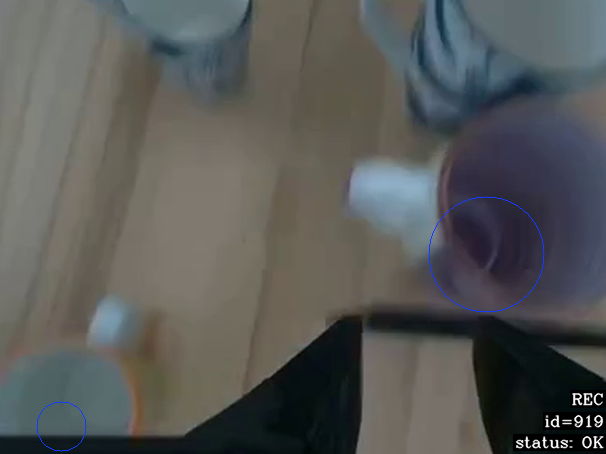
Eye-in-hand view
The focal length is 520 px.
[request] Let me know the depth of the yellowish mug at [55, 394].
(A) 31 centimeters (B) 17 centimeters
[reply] (A) 31 centimeters
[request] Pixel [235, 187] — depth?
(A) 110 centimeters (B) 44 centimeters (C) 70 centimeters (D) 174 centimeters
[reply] (B) 44 centimeters
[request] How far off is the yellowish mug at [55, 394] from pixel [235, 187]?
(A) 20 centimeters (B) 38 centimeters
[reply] (A) 20 centimeters
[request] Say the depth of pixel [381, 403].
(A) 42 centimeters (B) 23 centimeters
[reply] (A) 42 centimeters
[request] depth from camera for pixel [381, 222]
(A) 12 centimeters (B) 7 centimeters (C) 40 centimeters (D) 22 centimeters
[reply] (D) 22 centimeters
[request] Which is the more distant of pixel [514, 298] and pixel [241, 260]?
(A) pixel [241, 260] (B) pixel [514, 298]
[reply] (A) pixel [241, 260]
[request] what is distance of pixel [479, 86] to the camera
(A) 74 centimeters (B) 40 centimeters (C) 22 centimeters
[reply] (C) 22 centimeters
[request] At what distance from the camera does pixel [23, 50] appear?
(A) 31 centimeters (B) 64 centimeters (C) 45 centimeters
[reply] (C) 45 centimeters
